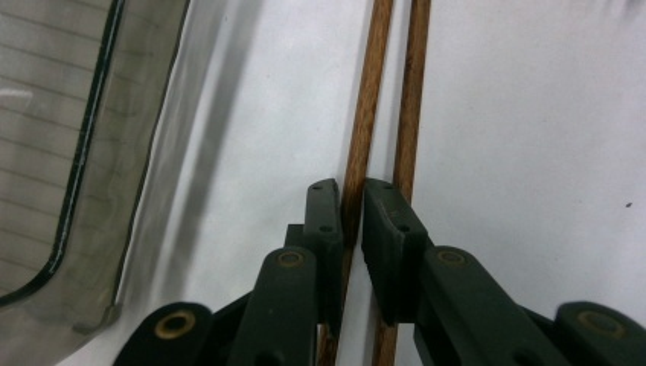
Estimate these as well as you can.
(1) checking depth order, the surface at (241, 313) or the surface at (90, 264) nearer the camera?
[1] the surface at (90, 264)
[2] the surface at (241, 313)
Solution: [2] the surface at (241, 313)
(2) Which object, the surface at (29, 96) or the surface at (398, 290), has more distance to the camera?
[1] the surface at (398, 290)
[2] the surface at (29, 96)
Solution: [2] the surface at (29, 96)
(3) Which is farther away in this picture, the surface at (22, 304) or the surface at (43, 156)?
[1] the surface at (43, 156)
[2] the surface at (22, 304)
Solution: [1] the surface at (43, 156)
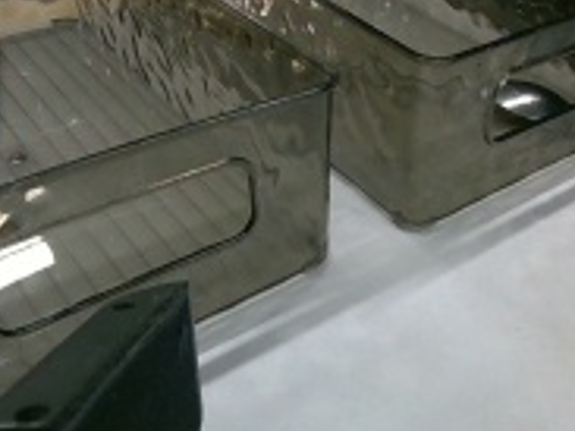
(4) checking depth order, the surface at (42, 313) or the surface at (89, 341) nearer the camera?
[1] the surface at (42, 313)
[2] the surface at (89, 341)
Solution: [2] the surface at (89, 341)
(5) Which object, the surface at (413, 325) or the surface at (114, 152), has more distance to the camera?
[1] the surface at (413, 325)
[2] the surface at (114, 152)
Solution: [1] the surface at (413, 325)
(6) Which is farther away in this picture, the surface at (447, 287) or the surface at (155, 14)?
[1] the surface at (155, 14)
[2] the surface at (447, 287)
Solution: [1] the surface at (155, 14)
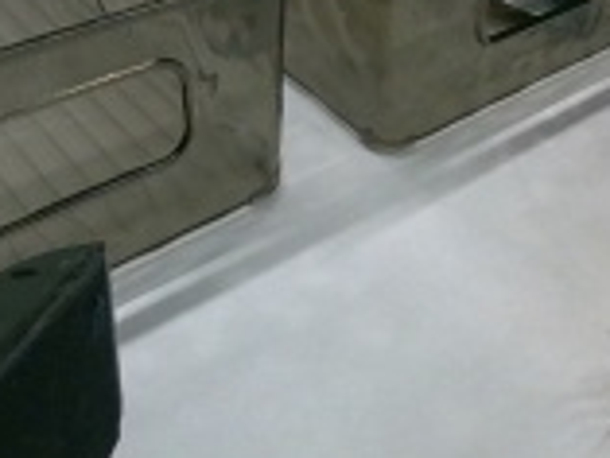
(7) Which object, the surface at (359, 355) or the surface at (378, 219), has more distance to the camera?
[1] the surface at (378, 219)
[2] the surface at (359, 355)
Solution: [1] the surface at (378, 219)
